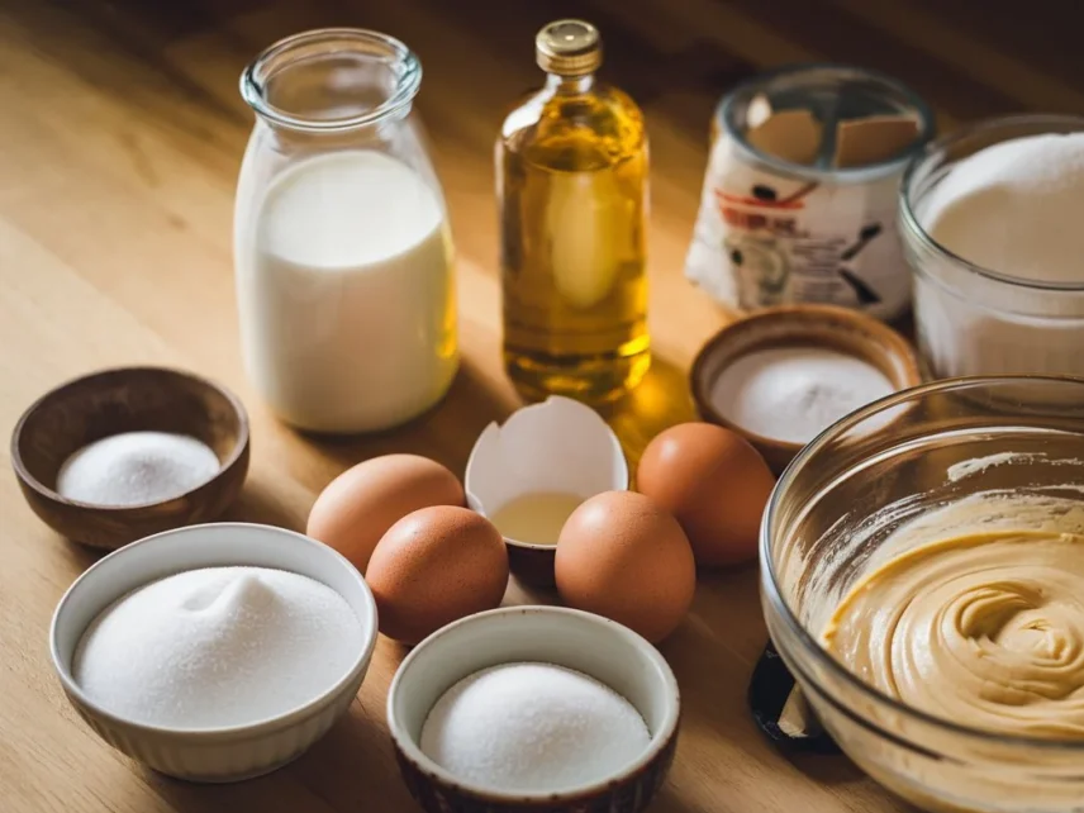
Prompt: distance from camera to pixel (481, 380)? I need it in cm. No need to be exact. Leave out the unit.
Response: 105

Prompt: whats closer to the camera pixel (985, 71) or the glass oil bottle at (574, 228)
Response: glass oil bottle at (574, 228)

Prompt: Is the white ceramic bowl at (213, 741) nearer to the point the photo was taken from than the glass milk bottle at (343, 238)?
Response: Yep

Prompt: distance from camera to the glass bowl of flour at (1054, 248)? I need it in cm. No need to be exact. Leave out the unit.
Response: 100

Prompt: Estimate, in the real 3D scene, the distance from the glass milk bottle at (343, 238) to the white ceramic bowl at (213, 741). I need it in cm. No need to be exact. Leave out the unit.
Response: 23

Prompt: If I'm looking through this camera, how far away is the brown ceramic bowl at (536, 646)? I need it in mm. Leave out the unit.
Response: 878

